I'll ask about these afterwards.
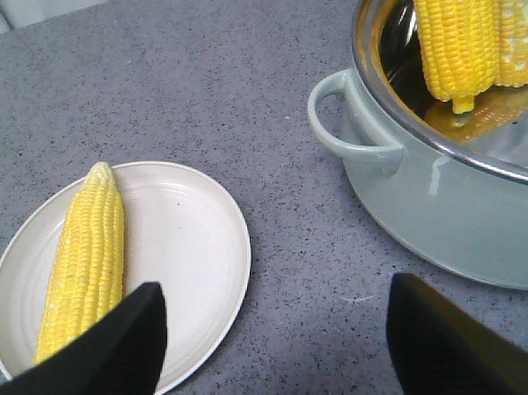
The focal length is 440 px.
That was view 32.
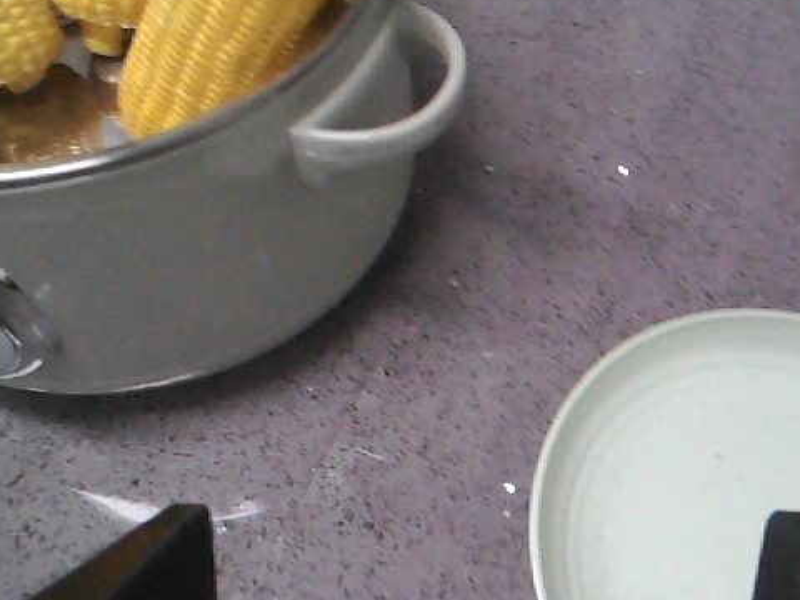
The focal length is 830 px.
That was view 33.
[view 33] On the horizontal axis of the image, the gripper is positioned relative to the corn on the right.
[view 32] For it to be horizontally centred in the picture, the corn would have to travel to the right.
